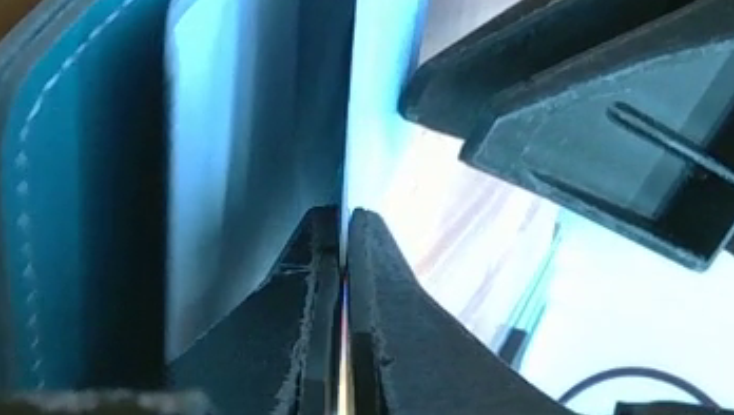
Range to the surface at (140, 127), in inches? 4.0 inches
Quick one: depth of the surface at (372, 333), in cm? 9.4 centimetres
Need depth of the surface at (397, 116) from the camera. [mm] 201 millimetres
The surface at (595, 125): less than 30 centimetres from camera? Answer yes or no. Yes
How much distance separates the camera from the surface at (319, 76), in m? 0.148 metres
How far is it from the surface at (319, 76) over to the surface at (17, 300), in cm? 7.2 centimetres
